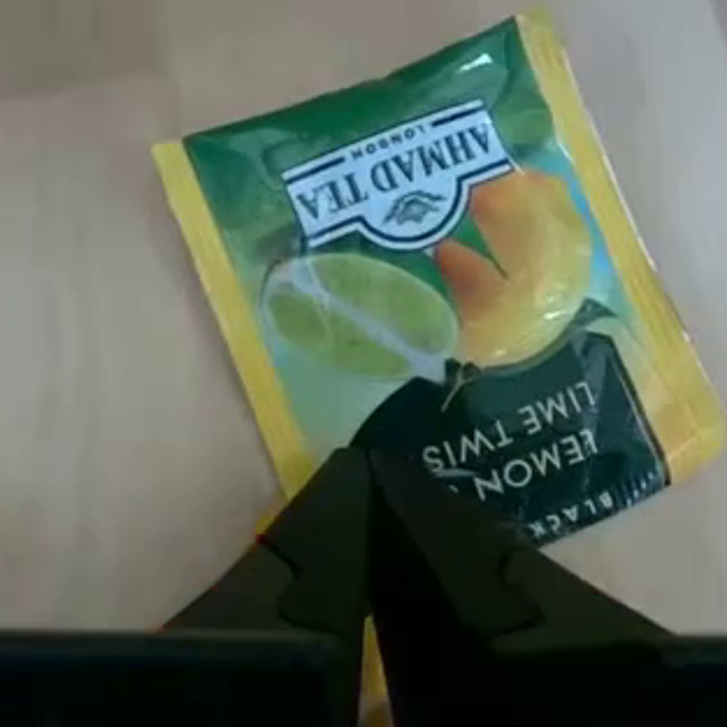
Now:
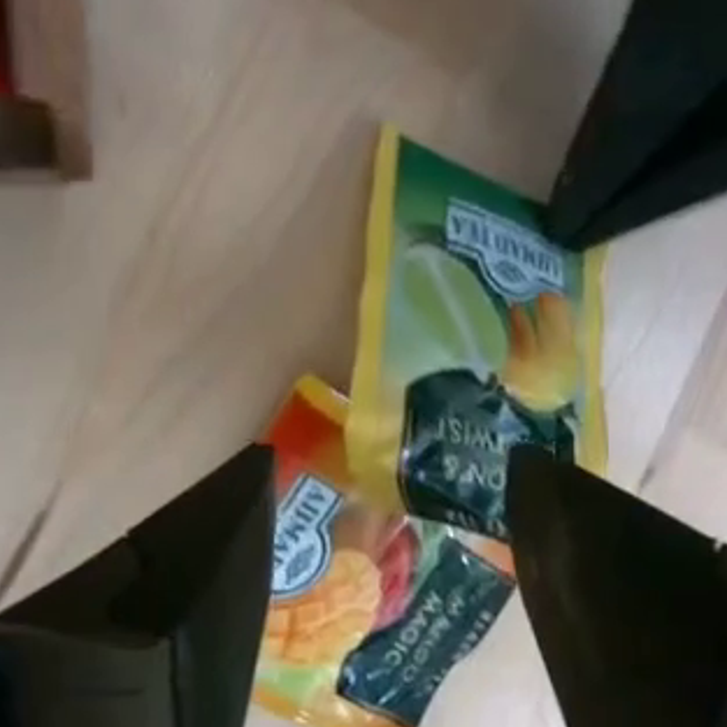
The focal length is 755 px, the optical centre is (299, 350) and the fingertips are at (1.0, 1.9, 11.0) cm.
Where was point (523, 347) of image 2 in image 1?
[479, 291]
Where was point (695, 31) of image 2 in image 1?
out of view
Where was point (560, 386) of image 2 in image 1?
[560, 292]
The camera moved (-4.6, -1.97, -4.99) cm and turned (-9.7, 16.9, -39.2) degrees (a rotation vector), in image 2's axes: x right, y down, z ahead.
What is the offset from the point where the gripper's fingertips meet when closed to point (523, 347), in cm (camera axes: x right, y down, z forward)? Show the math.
Same point in image 1: (479, 291)
Lens distortion: small
With the camera's turn undone = (479, 291) rotated by (9.7, -16.9, 39.2) degrees = (309, 226)
Parallax in x = 309 - 523 = -214 px
Pixels from centre = 309 - 299 = 10 px
Depth = (focal length * move right - pixels from centre * move ahead) / parallax = (755 * (-4.6) - 10 * (-4.99)) / (-214) = (-3473 - (-49.9)) / (-214) = -3423.1 / (-214) = 16.0 cm
Right of the camera = (x - centre x) * depth / focal length = (523 - 299) * 16.0 / 755 = 4.7 cm
Down from the camera = (y - centre y) * depth / focal length = (347 - 350) * 16.0 / 755 = -0.1 cm
Offset = (right, down, depth) - fingertips = (4.7, -0.1, 16.0) - (1.0, 1.9, 11.0) = (3.7, -2.0, 5.0) cm
Between the fingers? no
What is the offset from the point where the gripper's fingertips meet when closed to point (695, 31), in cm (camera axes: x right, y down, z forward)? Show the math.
Same point in image 1: out of view, so can't triangulate
Depth by eye ≈ 12.8 cm
Right of the camera = (x - centre x) * depth / focal length = (695 - 299) * 12.8 / 755 = 6.7 cm
Down from the camera = (y - centre y) * depth / focal length = (31 - 350) * 12.8 / 755 = -5.4 cm
Offset = (right, down, depth) - fingertips = (6.7, -5.4, 12.8) - (1.0, 1.9, 11.0) = (5.7, -7.3, 1.8) cm
Between the fingers? no
